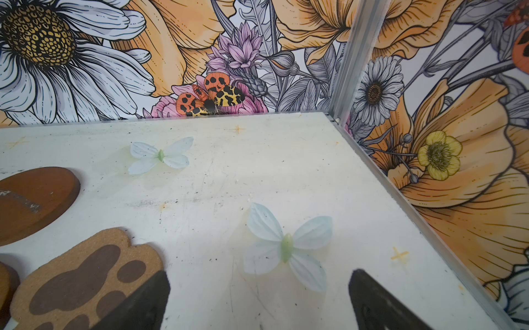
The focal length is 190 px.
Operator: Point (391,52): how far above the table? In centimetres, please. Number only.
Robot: 12.5
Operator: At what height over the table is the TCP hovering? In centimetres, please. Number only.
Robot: 9.4
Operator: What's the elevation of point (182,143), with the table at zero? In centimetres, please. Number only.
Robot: 0.0
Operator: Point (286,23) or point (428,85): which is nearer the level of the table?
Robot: point (428,85)
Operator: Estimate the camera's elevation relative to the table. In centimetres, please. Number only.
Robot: 19.6
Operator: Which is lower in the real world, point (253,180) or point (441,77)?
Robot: point (253,180)
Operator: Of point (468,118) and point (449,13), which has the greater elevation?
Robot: point (449,13)
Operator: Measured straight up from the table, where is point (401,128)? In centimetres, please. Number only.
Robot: 3.8
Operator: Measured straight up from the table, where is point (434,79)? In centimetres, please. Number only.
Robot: 11.5
